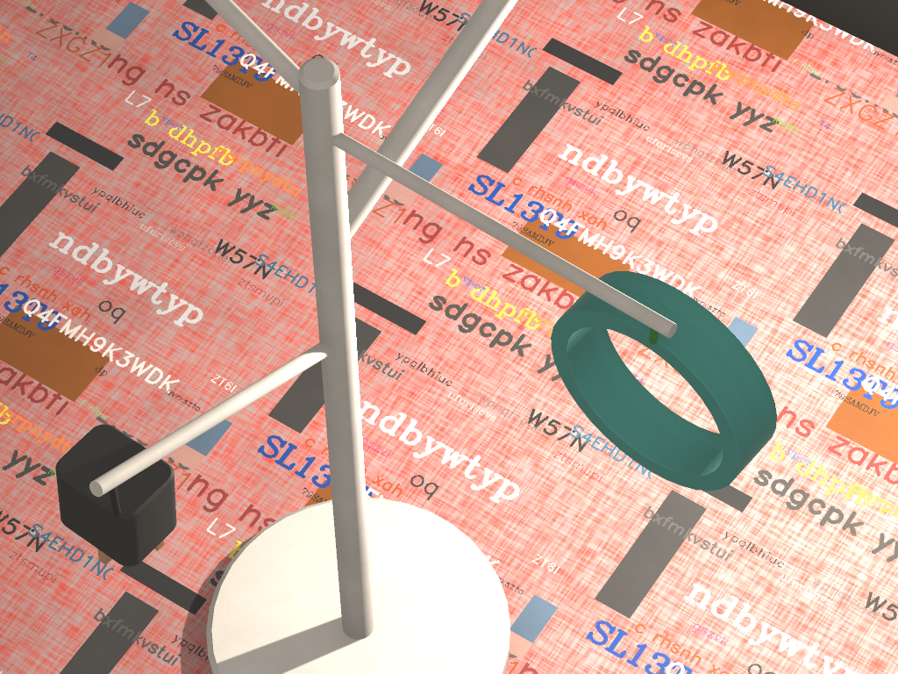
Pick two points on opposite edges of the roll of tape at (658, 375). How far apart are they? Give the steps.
Physical size ≈ 9.0 cm
Edge pixels: (576, 300), (751, 459)
Size in the image = √((751 - 576)² + (459 - 300)²) = 236 px
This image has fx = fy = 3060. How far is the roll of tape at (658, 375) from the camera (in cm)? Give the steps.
Depth = focal length × physical size / size in the image = 3060 × 9.0 / 236 = 116.7 cm
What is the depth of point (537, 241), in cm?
168.8
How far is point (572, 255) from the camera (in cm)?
168.3
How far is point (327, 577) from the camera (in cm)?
155.6
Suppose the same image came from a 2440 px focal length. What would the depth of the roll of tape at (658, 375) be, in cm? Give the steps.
Depth = focal length × physical size / size in the image = 2440 × 9.0 / 236 = 93.1 cm
